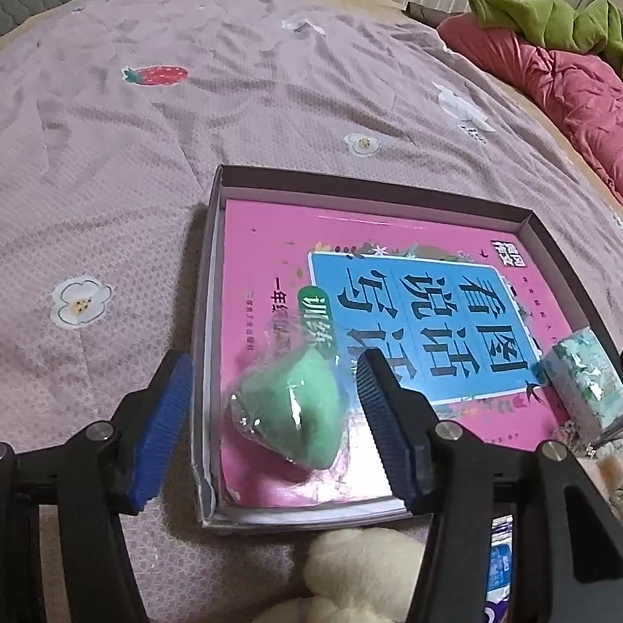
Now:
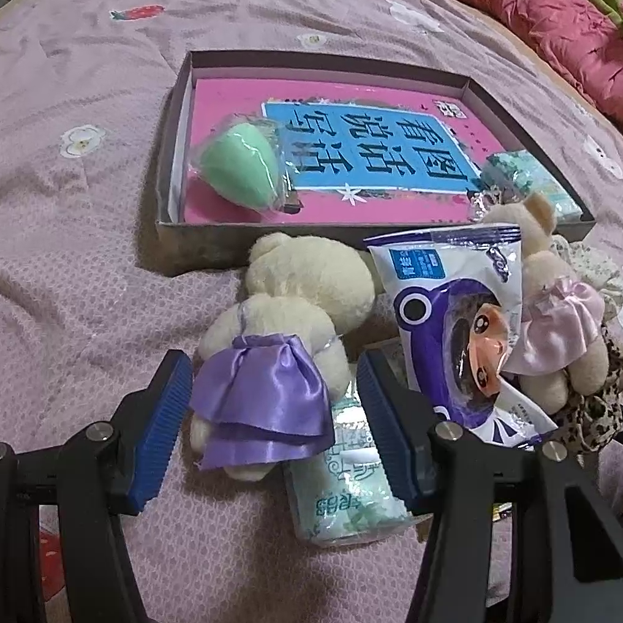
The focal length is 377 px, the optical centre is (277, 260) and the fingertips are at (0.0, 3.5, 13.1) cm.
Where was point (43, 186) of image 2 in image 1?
[31, 365]
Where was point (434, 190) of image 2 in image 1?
[496, 394]
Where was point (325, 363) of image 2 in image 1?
out of view
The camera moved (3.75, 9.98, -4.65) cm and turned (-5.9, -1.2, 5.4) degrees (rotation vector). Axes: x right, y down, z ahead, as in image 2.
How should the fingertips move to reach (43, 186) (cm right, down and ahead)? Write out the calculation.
Same point in image 1: (31, 365)
Lens distortion: too large to triangulate
Estimated depth ≈ 21.4 cm
Right of the camera ≈ -15.7 cm
Down from the camera ≈ -5.0 cm
From the fingertips = (right, down, depth) − fingertips = (-15.7, -5.0, 21.4) − (0.0, 3.5, 13.1) = (-15.7, -8.5, 8.3) cm
Would closing now pinch that exact spot? no
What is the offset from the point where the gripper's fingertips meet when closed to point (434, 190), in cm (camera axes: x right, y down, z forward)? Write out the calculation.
Same point in image 1: (496, 394)
Lens distortion: too large to triangulate
Estimated depth ≈ 24.8 cm
Right of the camera ≈ 11.1 cm
Down from the camera ≈ -5.0 cm
From the fingertips = (right, down, depth) − fingertips = (11.1, -5.0, 24.8) − (0.0, 3.5, 13.1) = (11.1, -8.5, 11.7) cm
Would closing now pinch that exact spot? no
